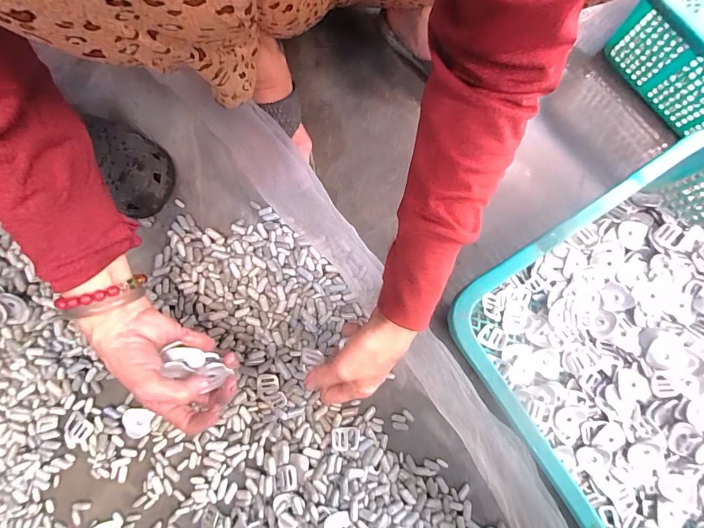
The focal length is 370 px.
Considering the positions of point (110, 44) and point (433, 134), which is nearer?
point (110, 44)

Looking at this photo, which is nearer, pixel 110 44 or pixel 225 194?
pixel 110 44

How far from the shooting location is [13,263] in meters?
0.416

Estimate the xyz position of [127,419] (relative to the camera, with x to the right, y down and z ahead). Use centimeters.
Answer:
(-25.9, 18.0, 42.3)

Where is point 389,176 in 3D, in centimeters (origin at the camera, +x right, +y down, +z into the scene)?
(5.0, -11.7, 49.0)

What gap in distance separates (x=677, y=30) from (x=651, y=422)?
45.2 centimetres

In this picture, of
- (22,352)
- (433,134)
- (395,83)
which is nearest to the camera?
(433,134)

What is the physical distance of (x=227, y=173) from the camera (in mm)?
461

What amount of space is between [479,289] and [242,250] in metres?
0.276

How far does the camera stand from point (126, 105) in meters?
0.459

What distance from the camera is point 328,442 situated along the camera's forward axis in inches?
16.63

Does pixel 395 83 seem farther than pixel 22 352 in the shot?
Yes

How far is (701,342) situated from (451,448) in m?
0.303

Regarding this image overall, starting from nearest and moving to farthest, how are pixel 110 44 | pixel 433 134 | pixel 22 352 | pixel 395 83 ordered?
pixel 110 44, pixel 433 134, pixel 22 352, pixel 395 83

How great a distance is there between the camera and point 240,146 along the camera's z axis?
455mm

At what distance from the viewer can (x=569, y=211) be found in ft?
1.628

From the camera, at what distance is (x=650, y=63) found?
478 mm

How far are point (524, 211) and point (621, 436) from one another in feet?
0.941

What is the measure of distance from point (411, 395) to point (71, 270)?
0.367m

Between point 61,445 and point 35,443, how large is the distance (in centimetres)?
2.9

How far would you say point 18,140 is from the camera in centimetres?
25.1

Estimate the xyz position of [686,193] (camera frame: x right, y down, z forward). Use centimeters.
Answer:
(40.4, -8.6, 44.3)

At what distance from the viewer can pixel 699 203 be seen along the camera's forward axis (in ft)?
1.434
